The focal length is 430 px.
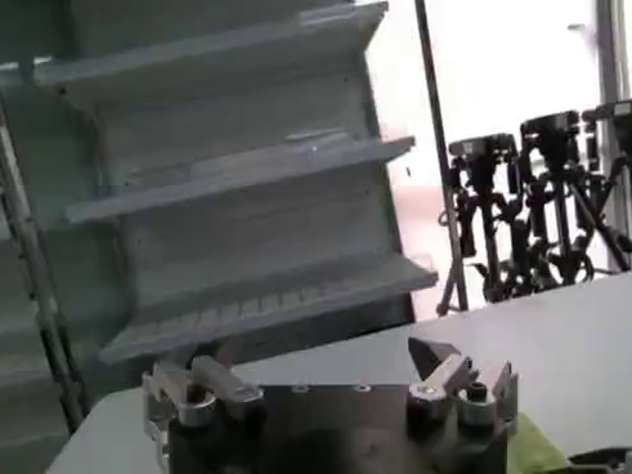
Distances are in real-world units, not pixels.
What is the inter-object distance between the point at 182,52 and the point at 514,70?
1.336 metres

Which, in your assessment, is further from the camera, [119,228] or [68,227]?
[119,228]

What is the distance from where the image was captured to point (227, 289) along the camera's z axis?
1370mm

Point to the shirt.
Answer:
(534, 447)

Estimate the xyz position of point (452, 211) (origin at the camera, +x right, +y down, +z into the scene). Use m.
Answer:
(0.326, -0.060, 1.038)

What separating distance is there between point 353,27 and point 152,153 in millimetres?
741

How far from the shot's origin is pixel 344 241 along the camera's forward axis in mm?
1466

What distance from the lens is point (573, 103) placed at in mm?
1795

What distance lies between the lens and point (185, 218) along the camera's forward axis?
1383mm

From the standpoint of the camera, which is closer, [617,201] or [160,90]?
[160,90]

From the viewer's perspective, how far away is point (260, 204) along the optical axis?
4.632ft

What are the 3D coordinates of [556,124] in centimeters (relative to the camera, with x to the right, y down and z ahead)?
(73.5, -34.4, 133.2)

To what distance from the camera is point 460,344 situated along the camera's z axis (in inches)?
22.99

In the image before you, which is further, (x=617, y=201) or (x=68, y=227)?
(x=617, y=201)

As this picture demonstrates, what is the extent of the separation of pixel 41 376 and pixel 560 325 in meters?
1.101

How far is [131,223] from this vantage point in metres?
1.364

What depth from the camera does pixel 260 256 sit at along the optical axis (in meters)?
1.430

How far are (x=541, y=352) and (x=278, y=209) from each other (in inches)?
39.69
